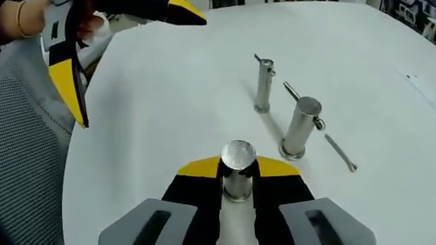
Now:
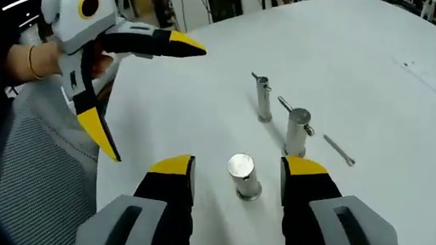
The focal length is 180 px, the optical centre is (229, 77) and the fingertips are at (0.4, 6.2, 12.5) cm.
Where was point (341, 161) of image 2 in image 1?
[343, 165]
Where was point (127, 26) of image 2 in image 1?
out of view
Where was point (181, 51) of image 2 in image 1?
[179, 18]
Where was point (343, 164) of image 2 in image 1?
[344, 168]
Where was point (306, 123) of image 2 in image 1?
[315, 114]
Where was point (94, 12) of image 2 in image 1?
out of view
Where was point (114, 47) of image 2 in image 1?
[107, 6]
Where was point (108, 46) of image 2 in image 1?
[101, 4]
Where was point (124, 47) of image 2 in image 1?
[118, 7]
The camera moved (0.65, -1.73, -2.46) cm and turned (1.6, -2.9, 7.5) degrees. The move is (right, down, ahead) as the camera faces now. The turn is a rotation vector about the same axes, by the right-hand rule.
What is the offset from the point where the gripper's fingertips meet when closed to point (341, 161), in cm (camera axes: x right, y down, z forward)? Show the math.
In image 1: (343, 165)
Lens distortion: too large to triangulate
Depth by eye ≈ 15.2 cm
Right of the camera ≈ 12.3 cm
Down from the camera ≈ 9.1 cm
From the fingertips = (right, down, depth) - fingertips = (12.3, 9.1, 15.2) - (0.4, 6.2, 12.5) = (11.9, 2.9, 2.7) cm
Between the fingers? no
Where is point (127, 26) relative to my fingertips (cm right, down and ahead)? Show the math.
In image 1: out of view, so can't triangulate
Depth by eye ≈ 19.2 cm
Right of the camera ≈ -12.8 cm
Down from the camera ≈ -6.4 cm
From the fingertips = (right, down, depth) - fingertips = (-12.8, -6.4, 19.2) - (0.4, 6.2, 12.5) = (-13.2, -12.6, 6.7) cm
Between the fingers? no
